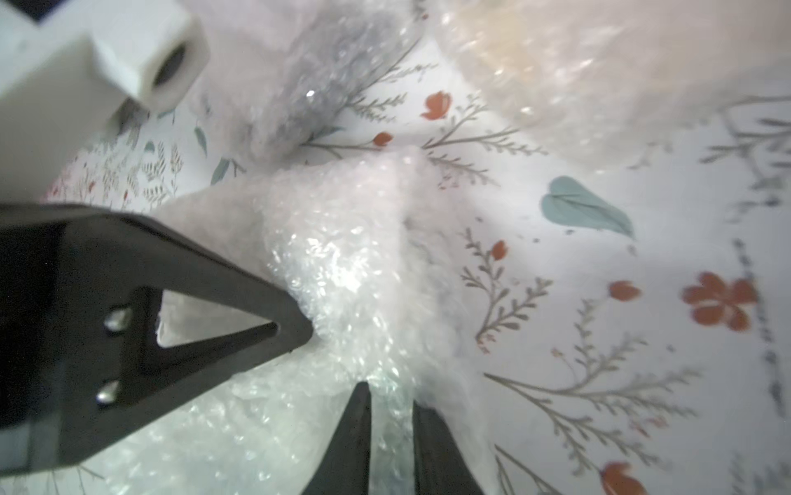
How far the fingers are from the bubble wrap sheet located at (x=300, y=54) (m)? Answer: 0.155 m
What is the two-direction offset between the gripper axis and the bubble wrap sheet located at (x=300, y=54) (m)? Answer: left 0.048 m, up 0.105 m
